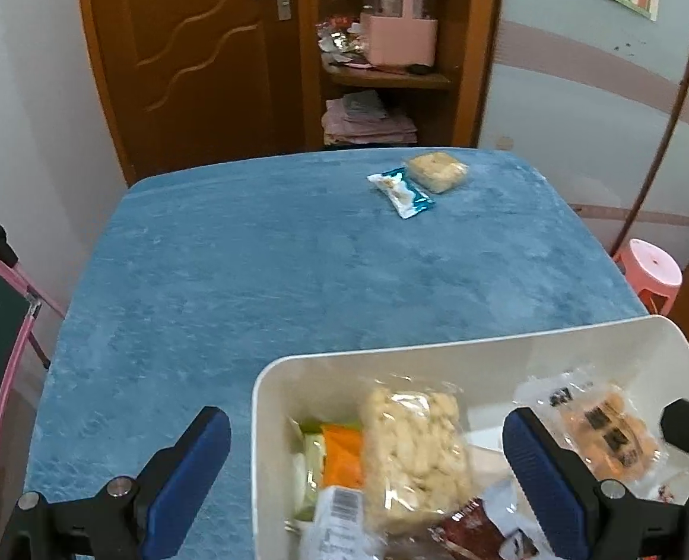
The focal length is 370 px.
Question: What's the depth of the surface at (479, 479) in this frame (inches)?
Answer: I'd say 7.4 in.

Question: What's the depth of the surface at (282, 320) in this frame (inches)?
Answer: I'd say 12.6 in.

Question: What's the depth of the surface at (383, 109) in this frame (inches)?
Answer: I'd say 44.6 in.

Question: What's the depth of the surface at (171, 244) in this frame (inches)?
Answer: I'd say 15.8 in.

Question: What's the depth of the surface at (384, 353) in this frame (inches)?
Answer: I'd say 7.7 in.

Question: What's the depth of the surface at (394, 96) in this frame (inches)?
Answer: I'd say 47.7 in.

